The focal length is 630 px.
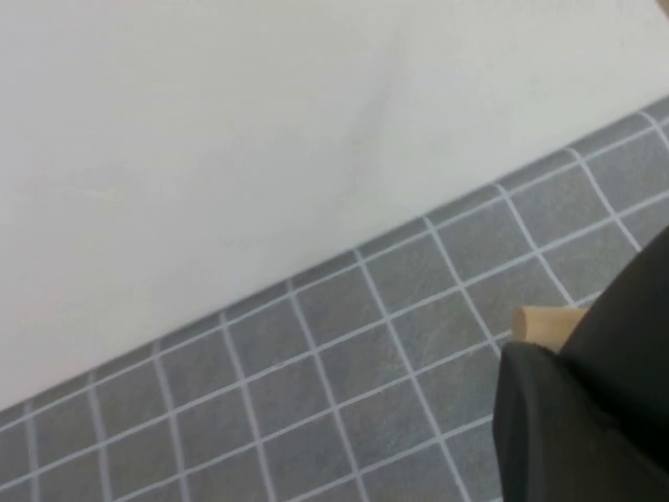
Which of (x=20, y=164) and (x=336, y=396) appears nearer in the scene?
(x=20, y=164)

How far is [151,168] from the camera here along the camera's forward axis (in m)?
0.311

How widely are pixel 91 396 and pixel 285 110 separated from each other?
0.237m

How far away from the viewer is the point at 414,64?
1.031 ft

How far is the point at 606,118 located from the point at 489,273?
0.415ft

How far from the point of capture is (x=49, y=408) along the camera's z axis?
42.3 cm

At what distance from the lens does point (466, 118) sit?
0.357 m

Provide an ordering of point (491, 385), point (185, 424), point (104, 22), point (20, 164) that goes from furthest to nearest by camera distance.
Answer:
point (185, 424) → point (491, 385) → point (20, 164) → point (104, 22)

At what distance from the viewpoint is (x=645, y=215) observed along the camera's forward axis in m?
0.368

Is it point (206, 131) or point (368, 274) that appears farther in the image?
point (368, 274)

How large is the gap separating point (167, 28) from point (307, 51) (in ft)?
0.207

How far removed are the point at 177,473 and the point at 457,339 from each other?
18.0 centimetres

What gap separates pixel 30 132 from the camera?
27.3cm

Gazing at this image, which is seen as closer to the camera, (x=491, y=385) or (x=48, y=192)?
(x=48, y=192)

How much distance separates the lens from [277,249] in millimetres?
393

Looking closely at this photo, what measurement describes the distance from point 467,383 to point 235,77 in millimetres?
200

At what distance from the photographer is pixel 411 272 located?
394mm

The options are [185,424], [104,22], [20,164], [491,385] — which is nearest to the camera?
[104,22]

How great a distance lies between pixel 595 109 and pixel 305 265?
0.203 metres

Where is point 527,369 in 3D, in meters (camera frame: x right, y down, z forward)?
(0.032, 0.018, 0.102)

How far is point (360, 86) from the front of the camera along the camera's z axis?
0.313 metres

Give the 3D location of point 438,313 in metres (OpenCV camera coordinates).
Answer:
(0.066, 0.032, 0.375)

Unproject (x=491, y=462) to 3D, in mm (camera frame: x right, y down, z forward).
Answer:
(83, 103, 322)
